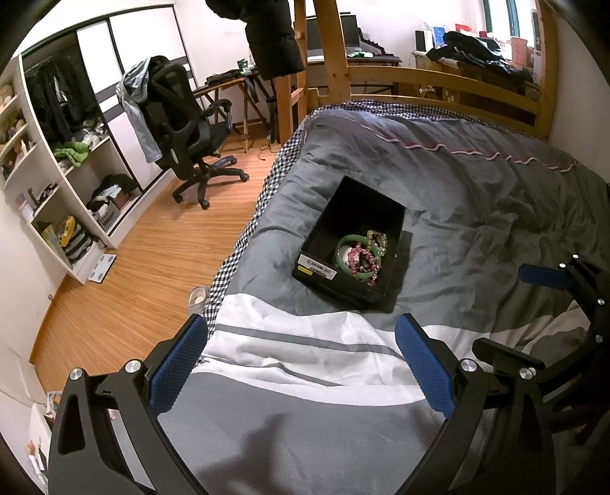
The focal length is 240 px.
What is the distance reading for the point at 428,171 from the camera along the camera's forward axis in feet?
1.560

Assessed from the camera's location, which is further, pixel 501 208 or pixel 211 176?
pixel 211 176

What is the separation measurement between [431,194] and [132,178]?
7.101 feet

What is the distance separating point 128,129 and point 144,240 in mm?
1026

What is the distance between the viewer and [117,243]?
4.792ft

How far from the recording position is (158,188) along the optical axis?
5.934 ft

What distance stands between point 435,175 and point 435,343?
50.8cm

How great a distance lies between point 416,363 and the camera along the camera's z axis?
86mm

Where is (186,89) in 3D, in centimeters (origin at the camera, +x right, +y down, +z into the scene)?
(-65.7, -92.6, 96.9)

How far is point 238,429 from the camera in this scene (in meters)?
0.139

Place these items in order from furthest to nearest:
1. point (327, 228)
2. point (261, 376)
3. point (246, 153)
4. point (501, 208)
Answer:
point (246, 153), point (501, 208), point (327, 228), point (261, 376)

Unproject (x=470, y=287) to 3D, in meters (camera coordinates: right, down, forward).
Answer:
(0.246, 0.049, 0.281)

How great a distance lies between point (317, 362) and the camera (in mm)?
247

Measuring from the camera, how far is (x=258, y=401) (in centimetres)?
17.1

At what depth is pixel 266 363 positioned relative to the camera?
9.99 inches

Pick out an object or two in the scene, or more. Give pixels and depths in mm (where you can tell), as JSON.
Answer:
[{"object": "wood floor", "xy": [153, 267], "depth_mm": 1234}, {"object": "black open box", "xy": [343, 217], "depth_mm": 389}, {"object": "pink bead bracelet", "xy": [360, 257]}, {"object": "bed", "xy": [477, 198], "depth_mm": 400}, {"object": "pale bead bracelet", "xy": [378, 238]}, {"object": "green bangle", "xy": [345, 240]}]

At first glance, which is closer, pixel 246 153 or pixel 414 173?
pixel 414 173

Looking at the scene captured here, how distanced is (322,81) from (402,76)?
51.33 inches
